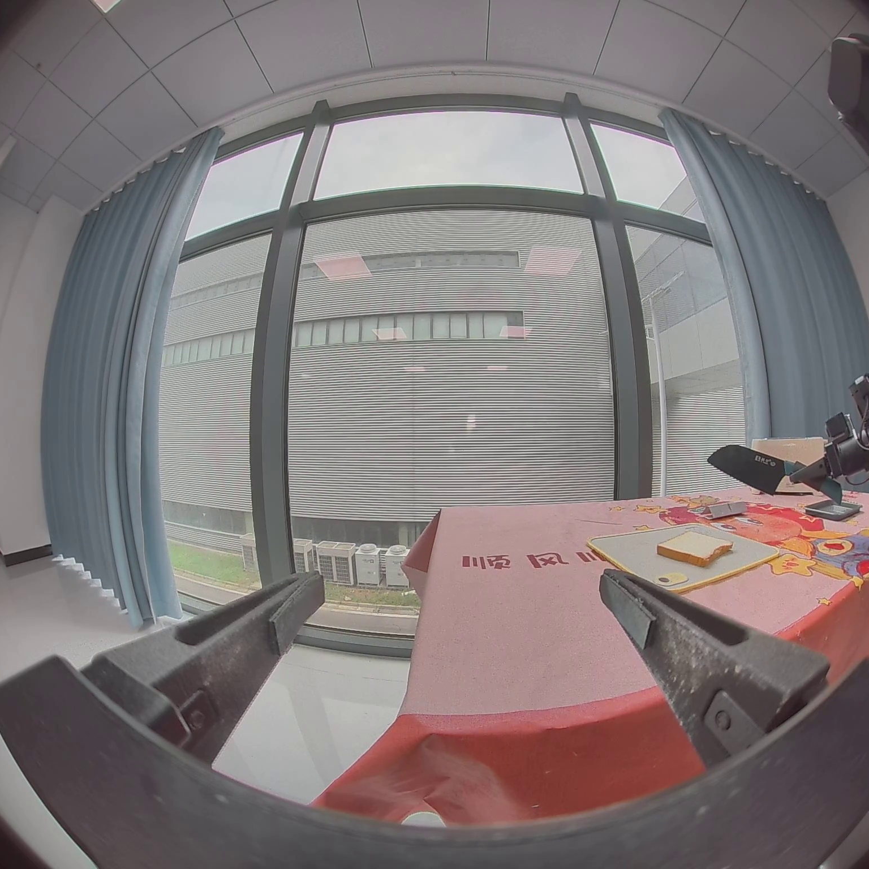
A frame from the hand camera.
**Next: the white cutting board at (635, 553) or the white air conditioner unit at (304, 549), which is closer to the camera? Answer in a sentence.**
Of the white cutting board at (635, 553) and the white air conditioner unit at (304, 549), the camera is closer to the white cutting board.

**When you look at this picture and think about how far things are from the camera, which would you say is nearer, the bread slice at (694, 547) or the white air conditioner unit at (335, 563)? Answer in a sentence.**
Comparing how far the bread slice at (694, 547) and the white air conditioner unit at (335, 563) are from the camera, the nearer is the bread slice.

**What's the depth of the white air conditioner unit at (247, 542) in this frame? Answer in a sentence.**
From the viewpoint of this photo, the white air conditioner unit at (247, 542) is 112.5 centimeters away.

